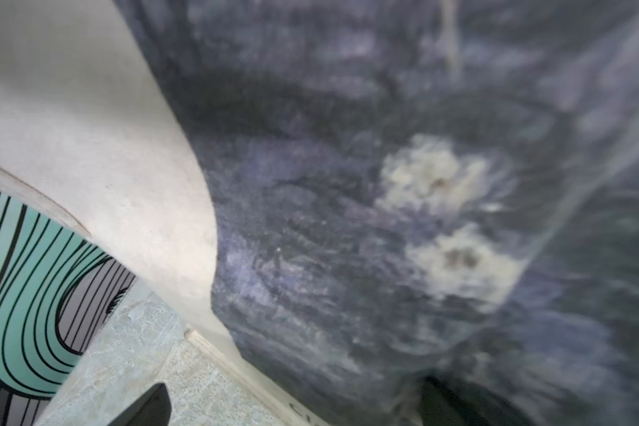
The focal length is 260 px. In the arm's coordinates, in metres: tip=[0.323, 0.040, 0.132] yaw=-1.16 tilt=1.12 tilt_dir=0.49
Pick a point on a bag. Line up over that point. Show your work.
Bag: pixel (333, 204)
Where the gripper would land: (320, 424)
Error right in the picture ≈ 0.019 m
Error up in the picture ≈ 0.030 m
Picture right, in the arm's axes = (cos(yaw), sin(yaw)) = (cos(-1.16), sin(-1.16)) = (0.399, -0.917)
Picture up, in the arm's axes = (-sin(yaw), cos(yaw)) = (0.917, 0.399)
Move = error right * picture right + error up * picture up = 0.019 * (0.399, -0.917) + 0.030 * (0.917, 0.399) = (0.035, -0.005) m
New position = tip + move = (0.323, 0.040) + (0.035, -0.005) = (0.358, 0.035) m
Length of the move = sqrt(0.035^2 + (-0.005)^2) = 0.035 m
Already lined up (within 0.02 m)? 0.035 >= 0.02, so no
